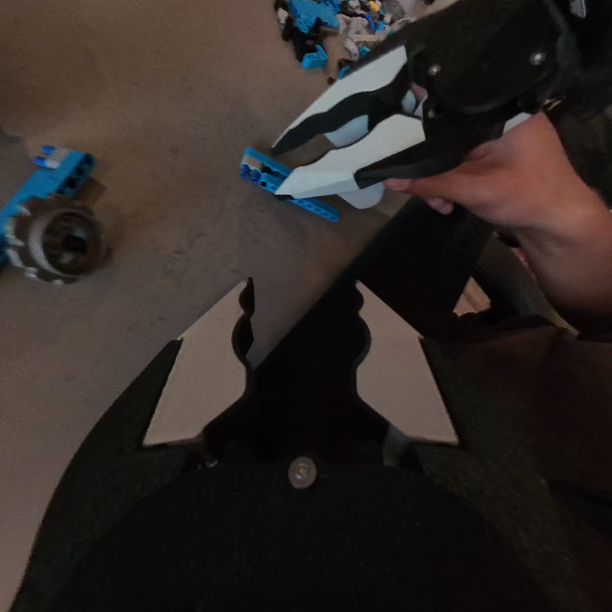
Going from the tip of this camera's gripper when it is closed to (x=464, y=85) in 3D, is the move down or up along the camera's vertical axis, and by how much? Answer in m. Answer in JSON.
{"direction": "up", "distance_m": 0.095}

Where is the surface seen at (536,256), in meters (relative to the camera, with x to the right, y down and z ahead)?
(0.212, -0.045, 0.237)

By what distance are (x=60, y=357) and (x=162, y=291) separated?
54 millimetres

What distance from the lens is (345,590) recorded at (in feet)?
0.12

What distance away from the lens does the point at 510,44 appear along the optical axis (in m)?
0.12

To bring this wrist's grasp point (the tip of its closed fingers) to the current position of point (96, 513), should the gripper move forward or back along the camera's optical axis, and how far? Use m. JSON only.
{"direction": "back", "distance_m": 0.104}

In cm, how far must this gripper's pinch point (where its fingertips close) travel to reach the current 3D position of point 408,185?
9.9

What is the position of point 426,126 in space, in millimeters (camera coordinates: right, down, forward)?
(64, -96, 137)

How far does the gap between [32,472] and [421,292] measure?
25.8 centimetres

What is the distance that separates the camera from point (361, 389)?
73 mm

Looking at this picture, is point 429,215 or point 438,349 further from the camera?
point 429,215

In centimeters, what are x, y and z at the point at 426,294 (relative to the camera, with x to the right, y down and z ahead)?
(10.6, -1.0, 22.5)

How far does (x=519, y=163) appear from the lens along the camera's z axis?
16.4 centimetres

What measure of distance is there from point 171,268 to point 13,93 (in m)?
0.12

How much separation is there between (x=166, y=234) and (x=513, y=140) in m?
0.22

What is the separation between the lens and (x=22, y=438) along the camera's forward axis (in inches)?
4.36

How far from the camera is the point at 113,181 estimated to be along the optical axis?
0.15 m

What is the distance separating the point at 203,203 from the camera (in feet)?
0.57

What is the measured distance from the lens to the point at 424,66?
14.4cm

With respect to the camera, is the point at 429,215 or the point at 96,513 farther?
the point at 429,215

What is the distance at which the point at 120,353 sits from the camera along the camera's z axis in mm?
133

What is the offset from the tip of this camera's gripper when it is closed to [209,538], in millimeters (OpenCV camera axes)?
(-16, 53, -110)

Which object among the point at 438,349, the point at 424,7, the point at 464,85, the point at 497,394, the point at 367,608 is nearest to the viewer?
the point at 367,608

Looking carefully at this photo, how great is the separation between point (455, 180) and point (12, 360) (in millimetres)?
260

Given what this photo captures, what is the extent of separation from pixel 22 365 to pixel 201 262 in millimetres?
95

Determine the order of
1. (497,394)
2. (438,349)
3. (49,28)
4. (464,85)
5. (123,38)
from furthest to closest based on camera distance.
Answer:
(497,394) → (123,38) → (49,28) → (464,85) → (438,349)

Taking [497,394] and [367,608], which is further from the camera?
[497,394]
